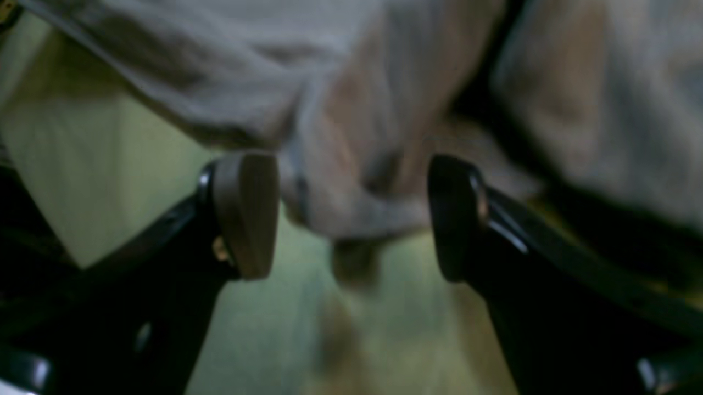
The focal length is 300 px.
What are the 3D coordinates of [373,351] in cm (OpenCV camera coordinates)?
(1.0, 7.5, 14.7)

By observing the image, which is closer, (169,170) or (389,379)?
(389,379)

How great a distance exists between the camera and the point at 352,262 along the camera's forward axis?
16.2 cm

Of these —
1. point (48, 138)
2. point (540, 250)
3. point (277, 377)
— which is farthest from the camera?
point (48, 138)

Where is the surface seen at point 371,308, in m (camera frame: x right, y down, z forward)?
(0.010, 0.056, 0.153)

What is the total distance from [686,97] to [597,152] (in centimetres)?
4.6

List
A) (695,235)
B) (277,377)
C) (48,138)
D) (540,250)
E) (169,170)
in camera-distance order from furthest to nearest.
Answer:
(48,138)
(169,170)
(277,377)
(695,235)
(540,250)

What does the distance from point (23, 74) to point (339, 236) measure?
42.7 cm

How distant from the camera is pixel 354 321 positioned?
0.504 feet

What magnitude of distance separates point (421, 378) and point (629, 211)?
0.118 m

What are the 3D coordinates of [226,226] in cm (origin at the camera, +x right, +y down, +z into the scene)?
(-3.2, 0.7, 7.7)

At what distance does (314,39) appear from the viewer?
210 mm

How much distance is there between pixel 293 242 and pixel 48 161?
272 mm

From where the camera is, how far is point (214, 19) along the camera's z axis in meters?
0.245

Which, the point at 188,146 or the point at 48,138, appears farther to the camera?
the point at 48,138

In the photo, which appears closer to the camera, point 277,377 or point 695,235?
point 695,235

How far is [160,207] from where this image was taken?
0.214 meters

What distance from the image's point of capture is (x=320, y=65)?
202 millimetres

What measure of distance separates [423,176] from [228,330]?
0.466 ft

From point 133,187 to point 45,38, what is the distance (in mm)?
268

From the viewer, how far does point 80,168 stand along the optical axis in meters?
0.256

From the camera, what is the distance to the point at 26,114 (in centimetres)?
30.8

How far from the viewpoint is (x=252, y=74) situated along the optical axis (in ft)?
0.715
